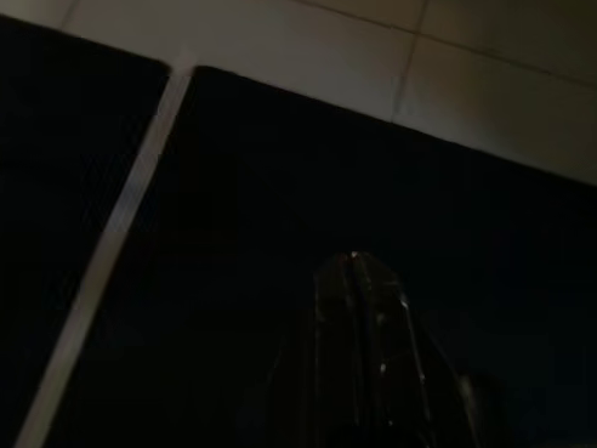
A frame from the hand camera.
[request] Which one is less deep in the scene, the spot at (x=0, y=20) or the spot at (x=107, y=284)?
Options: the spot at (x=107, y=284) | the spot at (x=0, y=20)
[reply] the spot at (x=107, y=284)
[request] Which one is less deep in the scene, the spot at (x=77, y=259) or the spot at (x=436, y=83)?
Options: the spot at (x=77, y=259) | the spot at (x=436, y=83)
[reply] the spot at (x=77, y=259)
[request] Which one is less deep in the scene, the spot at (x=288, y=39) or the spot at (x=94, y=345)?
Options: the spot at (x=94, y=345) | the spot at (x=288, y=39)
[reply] the spot at (x=94, y=345)
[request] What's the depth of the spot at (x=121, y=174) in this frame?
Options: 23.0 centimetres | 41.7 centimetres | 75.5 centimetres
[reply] 75.5 centimetres
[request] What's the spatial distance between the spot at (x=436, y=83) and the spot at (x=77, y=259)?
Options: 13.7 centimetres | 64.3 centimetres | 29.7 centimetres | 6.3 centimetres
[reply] 64.3 centimetres
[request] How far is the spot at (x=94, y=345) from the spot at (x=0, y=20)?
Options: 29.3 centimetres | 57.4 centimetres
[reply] 57.4 centimetres
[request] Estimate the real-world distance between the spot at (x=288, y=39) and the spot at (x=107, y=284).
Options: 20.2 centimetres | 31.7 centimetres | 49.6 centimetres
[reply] 49.6 centimetres
